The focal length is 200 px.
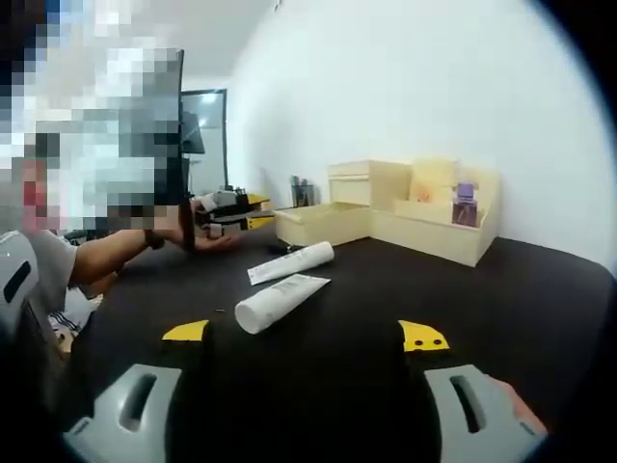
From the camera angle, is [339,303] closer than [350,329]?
No

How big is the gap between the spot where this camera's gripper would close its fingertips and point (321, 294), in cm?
7.4

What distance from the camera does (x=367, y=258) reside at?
285 millimetres

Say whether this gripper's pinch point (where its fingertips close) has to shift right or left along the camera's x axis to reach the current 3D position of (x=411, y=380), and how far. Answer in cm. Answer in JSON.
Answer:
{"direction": "right", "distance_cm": 3.0}

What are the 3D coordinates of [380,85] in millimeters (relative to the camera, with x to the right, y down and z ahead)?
(226, -446, 479)

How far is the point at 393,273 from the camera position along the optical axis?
0.756 ft

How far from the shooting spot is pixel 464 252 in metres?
0.22

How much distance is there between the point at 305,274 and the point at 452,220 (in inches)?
9.02

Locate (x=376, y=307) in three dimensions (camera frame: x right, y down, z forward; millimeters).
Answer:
(63, 69, 168)

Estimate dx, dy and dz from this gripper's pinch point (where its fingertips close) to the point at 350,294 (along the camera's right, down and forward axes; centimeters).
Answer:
(3.3, 0.9, 6.8)

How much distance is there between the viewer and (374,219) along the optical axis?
1.205 feet

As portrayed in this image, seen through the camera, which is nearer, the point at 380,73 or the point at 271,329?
the point at 271,329

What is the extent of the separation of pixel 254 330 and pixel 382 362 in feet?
0.31

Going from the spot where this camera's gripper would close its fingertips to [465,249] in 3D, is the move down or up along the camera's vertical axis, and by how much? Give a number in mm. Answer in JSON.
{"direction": "up", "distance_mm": 30}

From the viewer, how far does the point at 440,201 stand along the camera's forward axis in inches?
13.03

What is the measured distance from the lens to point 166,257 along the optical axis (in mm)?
333

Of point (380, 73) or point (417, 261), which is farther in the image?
point (380, 73)

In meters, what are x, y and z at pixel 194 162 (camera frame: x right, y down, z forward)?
(-1.454, -0.888, 2.261)

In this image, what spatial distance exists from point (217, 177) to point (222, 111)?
918mm

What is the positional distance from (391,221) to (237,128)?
200.7cm

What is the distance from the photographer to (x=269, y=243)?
0.39 metres

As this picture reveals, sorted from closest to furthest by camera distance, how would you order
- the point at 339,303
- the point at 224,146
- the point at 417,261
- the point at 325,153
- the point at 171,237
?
the point at 339,303 → the point at 417,261 → the point at 171,237 → the point at 325,153 → the point at 224,146

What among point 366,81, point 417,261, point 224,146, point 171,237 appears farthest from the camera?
point 224,146

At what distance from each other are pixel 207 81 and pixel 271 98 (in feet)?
5.84

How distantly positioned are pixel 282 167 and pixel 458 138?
36.87 inches

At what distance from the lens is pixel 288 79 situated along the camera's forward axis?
893 millimetres

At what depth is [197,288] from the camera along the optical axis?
0.22 meters
